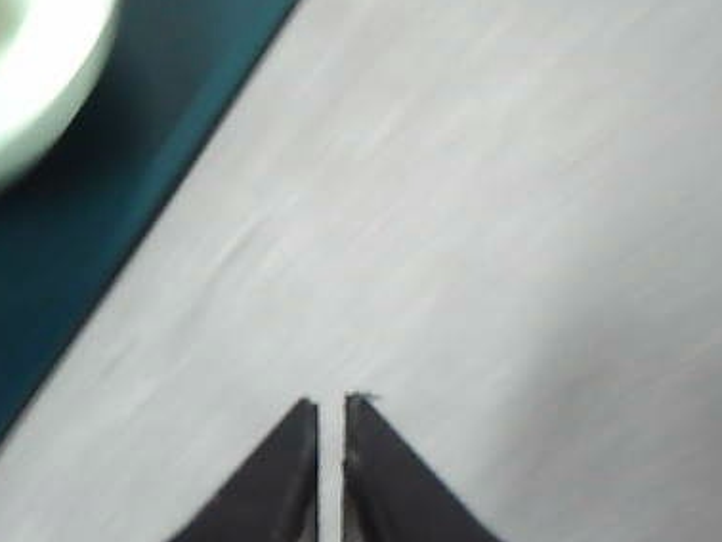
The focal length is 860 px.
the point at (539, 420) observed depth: 11.6 inches.
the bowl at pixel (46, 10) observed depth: 11.5 inches.
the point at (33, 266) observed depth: 11.5 inches.
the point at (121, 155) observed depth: 12.3 inches.
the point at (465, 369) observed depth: 11.8 inches.
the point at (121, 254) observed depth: 11.8 inches.
